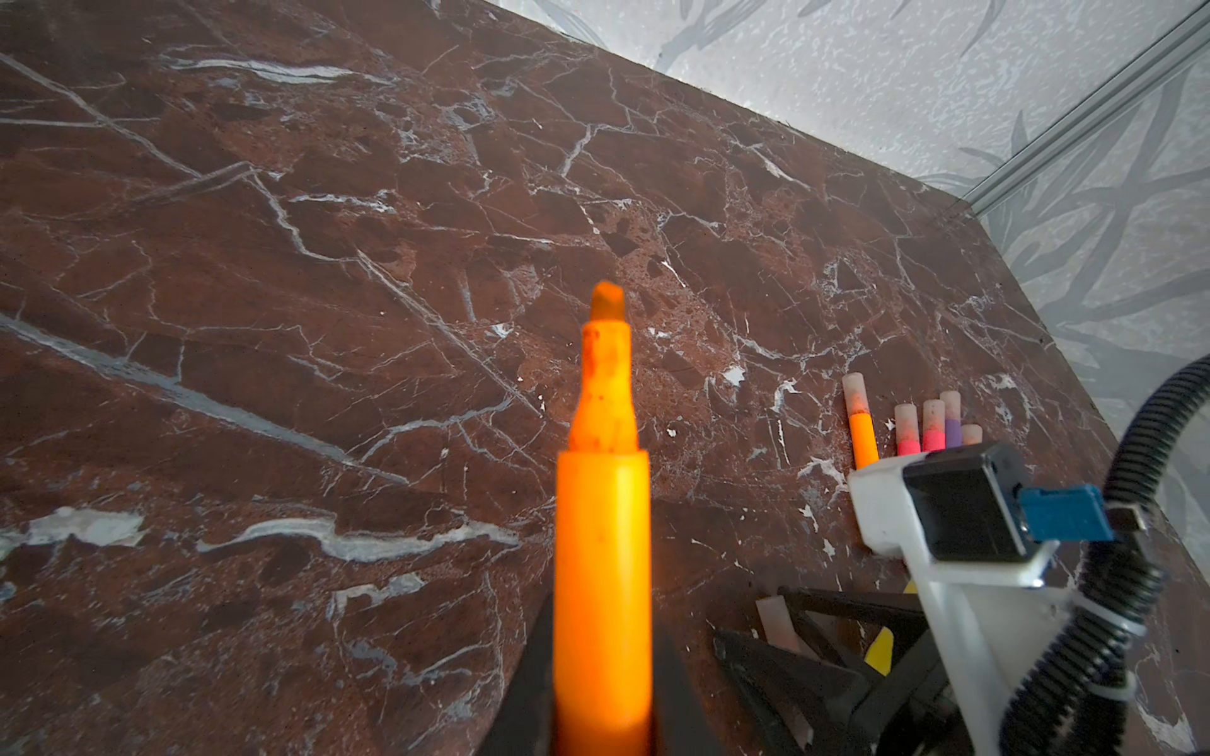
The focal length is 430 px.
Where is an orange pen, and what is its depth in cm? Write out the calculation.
Pixel: (602, 486)
Endpoints: (555, 518), (649, 518)
Apparent size = 649 - 555 = 94 px
Real size ~ 1.4 cm
Distance = focal length * real size / apparent size = 430 * 1.4 / 94 = 6.4 cm
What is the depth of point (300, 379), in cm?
20.8
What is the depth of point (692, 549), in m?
0.245
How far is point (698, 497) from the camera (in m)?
0.262
